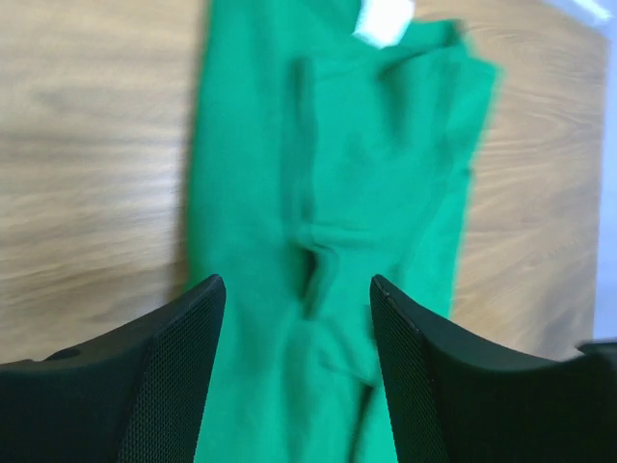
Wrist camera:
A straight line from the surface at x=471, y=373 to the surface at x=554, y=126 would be 54.0 cm long.
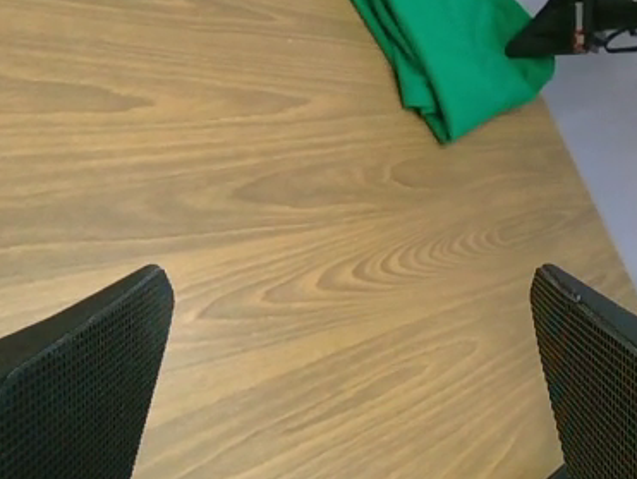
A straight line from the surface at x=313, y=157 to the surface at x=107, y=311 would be 36.3 cm long.
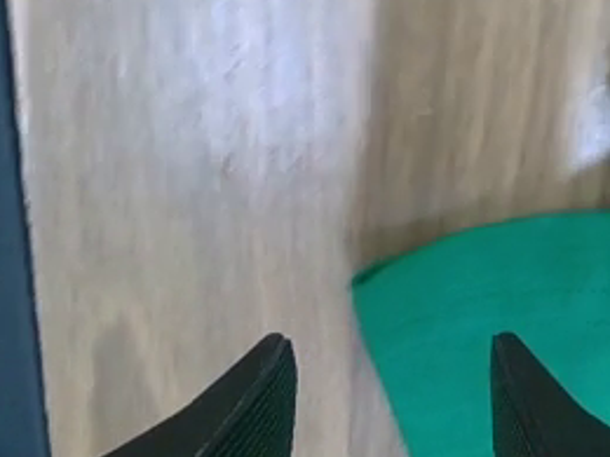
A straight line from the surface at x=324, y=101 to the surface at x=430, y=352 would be 5.4 cm long.
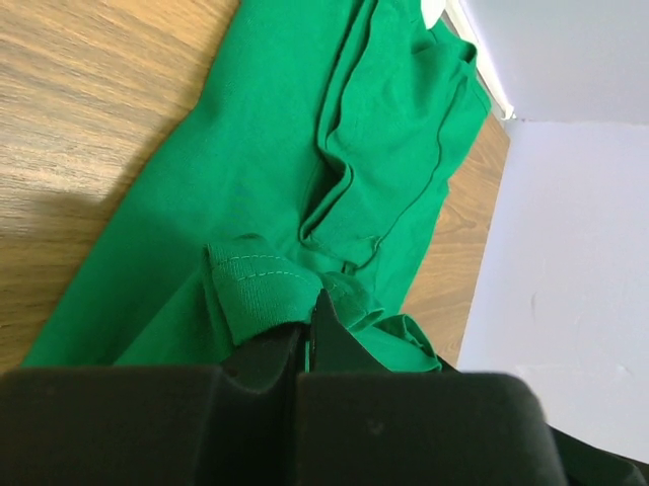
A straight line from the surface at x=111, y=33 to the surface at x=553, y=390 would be 63.4 cm long.
